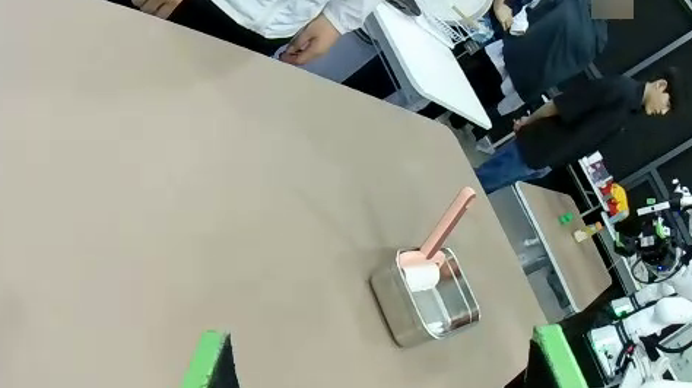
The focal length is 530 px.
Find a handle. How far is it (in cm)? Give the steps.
Pixel: (437, 238)
Opposite edges: (425, 255), (471, 188)
Size in pixels = √((471 - 425)² + (255 - 188)²) = 81 px
Actual size ≈ 10.9 cm
Depth = focal length · actual size / size in pixels = 530 · 10.9 / 81 = 71.3 cm
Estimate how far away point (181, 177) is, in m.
0.50
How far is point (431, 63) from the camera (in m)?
1.55
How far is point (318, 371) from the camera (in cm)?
51.6
